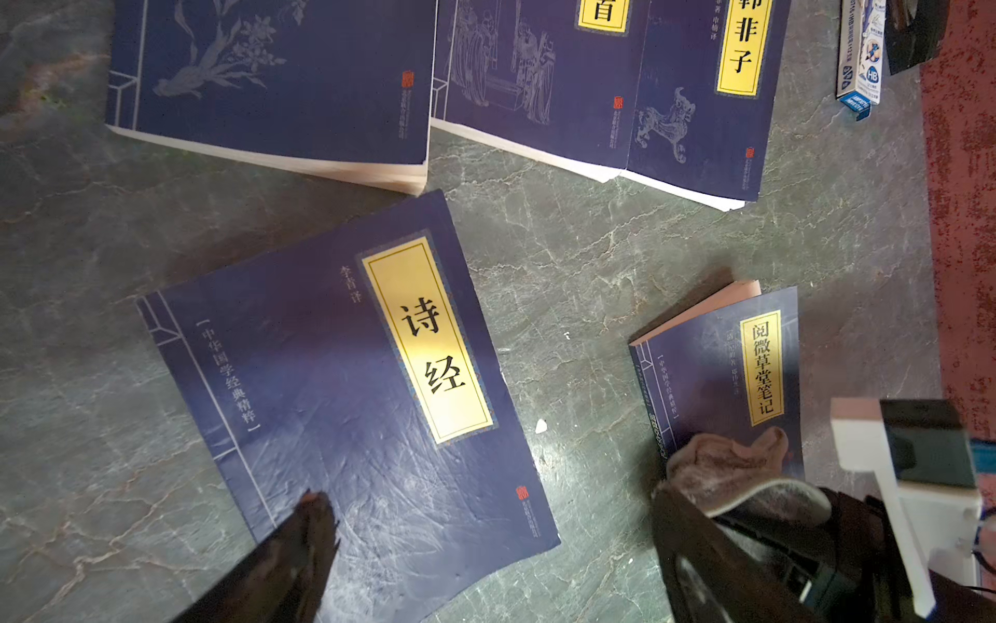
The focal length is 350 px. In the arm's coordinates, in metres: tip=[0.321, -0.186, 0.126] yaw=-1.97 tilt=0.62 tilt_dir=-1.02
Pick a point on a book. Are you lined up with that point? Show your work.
Book: pixel (716, 366)
Going straight down, the gripper lands at: (431, 426)
Error right in the image ~ 0.236 m
Error up in the image ~ 0.011 m
Image right, in the arm's axes = (cos(yaw), sin(yaw)) = (cos(-1.97), sin(-1.97)) = (-0.389, -0.921)
Image up, in the arm's axes = (-sin(yaw), cos(yaw)) = (0.921, -0.389)
Move = error right * image right + error up * image up = 0.236 * (-0.389, -0.921) + 0.011 * (0.921, -0.389) = (-0.082, -0.222) m
New position = tip + move = (0.321, -0.186) + (-0.082, -0.222) = (0.239, -0.408) m
Length of the move = sqrt((-0.082)**2 + (-0.222)**2) = 0.237 m
Lined up (within 0.02 m)? 0.237 >= 0.02, so no
